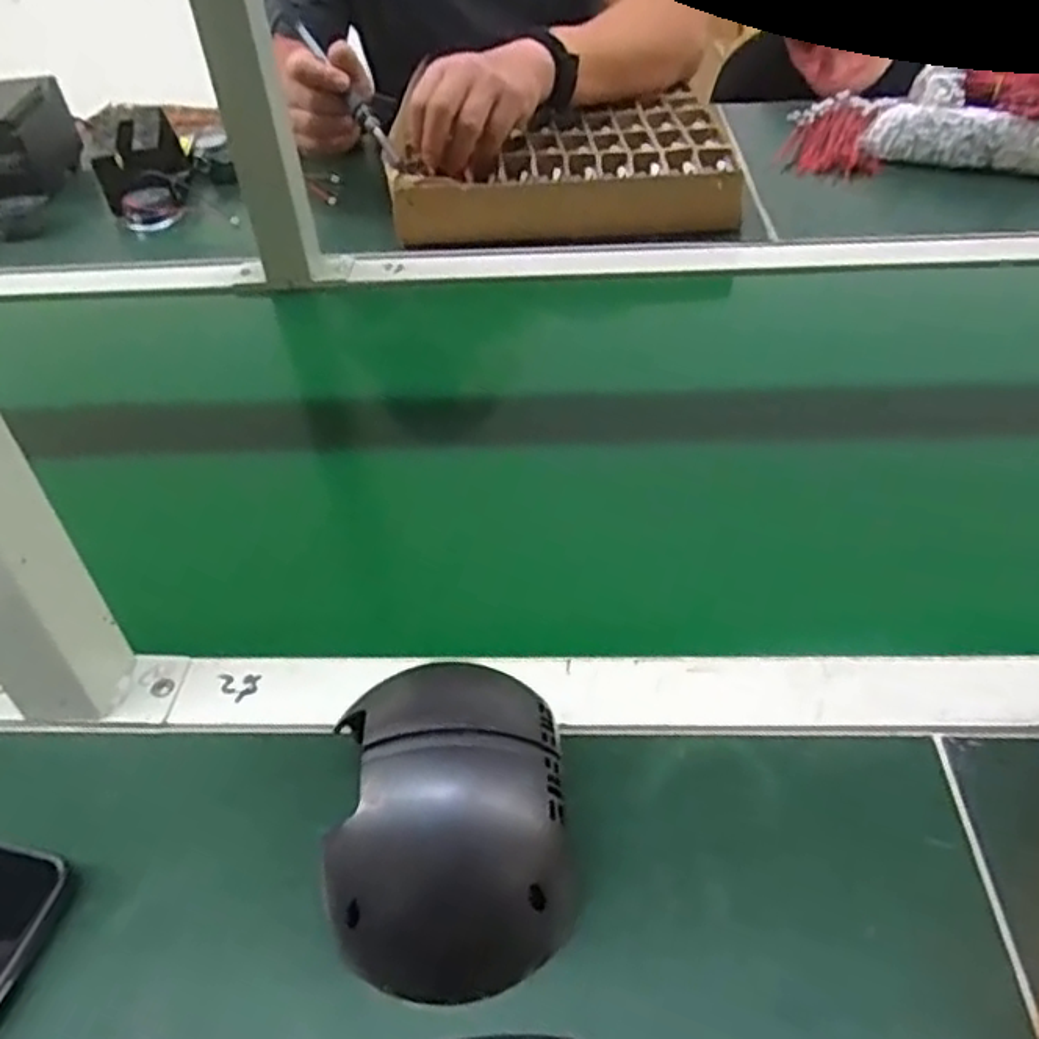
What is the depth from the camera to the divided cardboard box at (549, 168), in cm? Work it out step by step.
Edge pixels: (386, 182), (739, 159)
Actual size across the line of sight ~ 33.4 cm
Size in the image = sqrt((739 - 386)**2 + (182 - 159)**2) = 354 px
Focal length ~ 880 px
Distance from the camera = focal length * actual size / size in the image = 880 * 33.4 / 354 = 83.0 cm
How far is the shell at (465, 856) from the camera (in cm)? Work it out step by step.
Edge pixels: (449, 662), (449, 1007)
Actual size across the line of sight ~ 13.1 cm
Size in the image = 1007 - 662 = 345 px
Distance from the camera = focal length * actual size / size in the image = 880 * 13.1 / 345 = 33.4 cm
